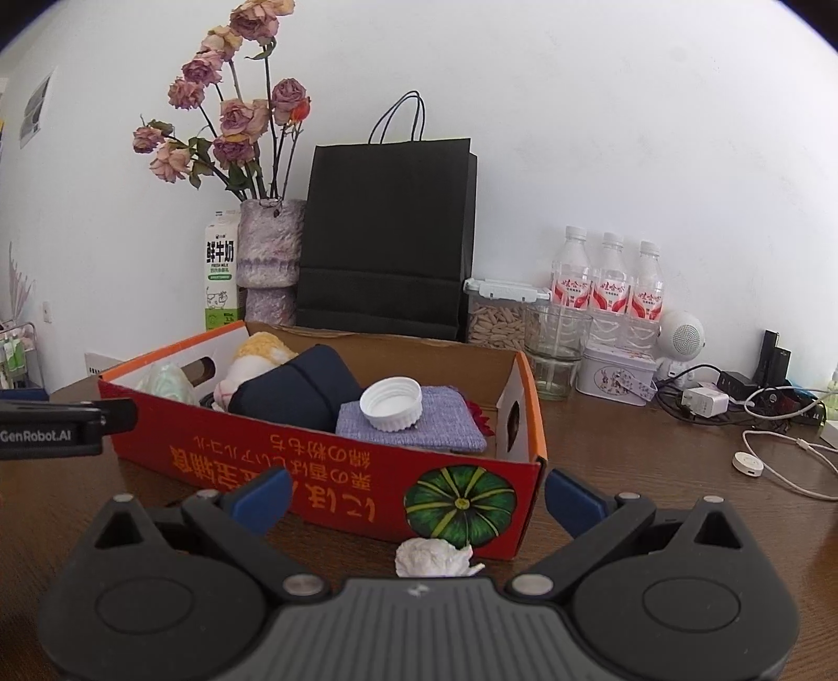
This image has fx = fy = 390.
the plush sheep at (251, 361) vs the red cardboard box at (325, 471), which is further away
plush sheep

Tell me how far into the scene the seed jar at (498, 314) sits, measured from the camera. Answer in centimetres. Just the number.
51.8

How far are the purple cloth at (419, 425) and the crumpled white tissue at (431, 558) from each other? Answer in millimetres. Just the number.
96

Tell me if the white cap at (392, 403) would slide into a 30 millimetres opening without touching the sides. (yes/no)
No.

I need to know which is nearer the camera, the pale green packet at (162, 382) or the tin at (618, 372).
pale green packet

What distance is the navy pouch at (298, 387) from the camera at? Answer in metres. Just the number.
0.273

